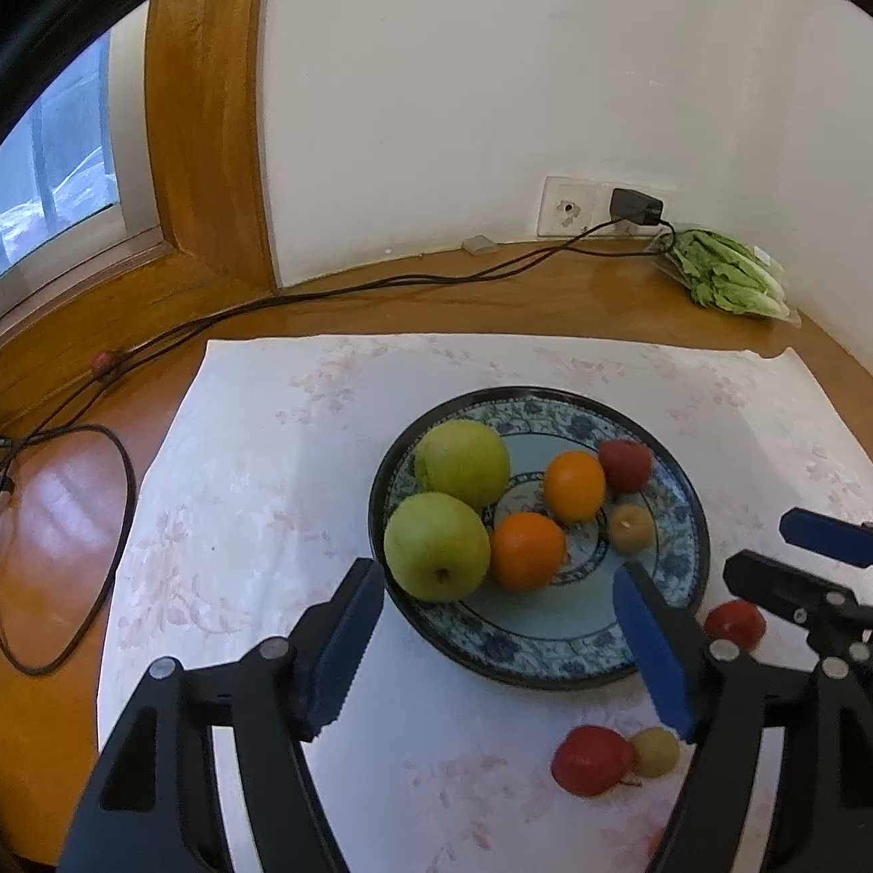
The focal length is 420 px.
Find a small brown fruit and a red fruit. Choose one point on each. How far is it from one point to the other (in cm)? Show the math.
Small brown fruit: at (655, 753), depth: about 12.8 cm
Red fruit: at (624, 465), depth: about 21.1 cm
Offset across the image: about 11.5 cm
Depth offset = 21.1 - 12.8 = 8.3 cm
Straight-line distance = sqrt(offset across the image^2 + depth offset^2) = sqrt(11.5^2 + 8.3^2) = 14.2 cm
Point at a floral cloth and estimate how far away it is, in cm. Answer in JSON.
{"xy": [258, 484], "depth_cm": 20.3}
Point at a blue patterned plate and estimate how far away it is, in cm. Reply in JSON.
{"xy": [547, 672], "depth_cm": 15.3}
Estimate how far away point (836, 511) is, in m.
0.246
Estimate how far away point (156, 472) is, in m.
0.197
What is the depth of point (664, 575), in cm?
19.5
